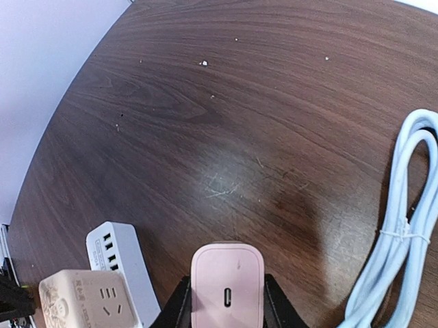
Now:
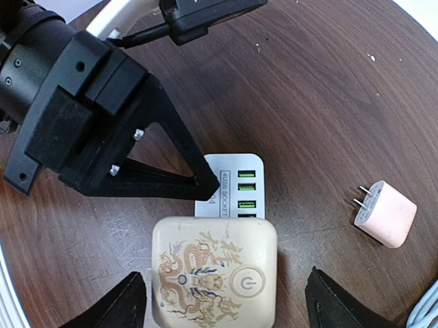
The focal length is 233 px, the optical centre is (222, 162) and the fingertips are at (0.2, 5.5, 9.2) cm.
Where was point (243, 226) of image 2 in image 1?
[56, 276]
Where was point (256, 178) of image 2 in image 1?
[111, 237]
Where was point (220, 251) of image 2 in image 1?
[52, 292]
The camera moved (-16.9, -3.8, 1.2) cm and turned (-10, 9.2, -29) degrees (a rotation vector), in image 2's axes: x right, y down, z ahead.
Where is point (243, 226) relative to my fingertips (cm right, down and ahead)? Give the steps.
Same point in image 1: (56, 276)
Lens distortion: too large to triangulate
Depth by eye ≈ 9.7 cm
Right of the camera = (x − centre x) × depth / focal length = (243 − 222) × 9.7 / 233 = 0.9 cm
Down from the camera = (y − centre y) × depth / focal length = (226 − 162) × 9.7 / 233 = 2.7 cm
Offset = (right, down, depth) − fingertips = (0.9, 2.7, 9.7) − (0.2, 5.5, 9.2) = (0.7, -2.8, 0.5) cm
Would closing now pinch that exact spot? no
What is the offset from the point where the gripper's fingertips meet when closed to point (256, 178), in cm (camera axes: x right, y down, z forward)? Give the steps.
Same point in image 1: (111, 237)
Lens distortion: too large to triangulate
Depth by eye ≈ 16.3 cm
Right of the camera = (x − centre x) × depth / focal length = (256 − 222) × 16.3 / 233 = 2.4 cm
Down from the camera = (y − centre y) × depth / focal length = (178 − 162) × 16.3 / 233 = 1.1 cm
Offset = (right, down, depth) − fingertips = (2.4, 1.1, 16.3) − (0.2, 5.5, 9.2) = (2.2, -4.4, 7.1) cm
Would closing now pinch that exact spot? no
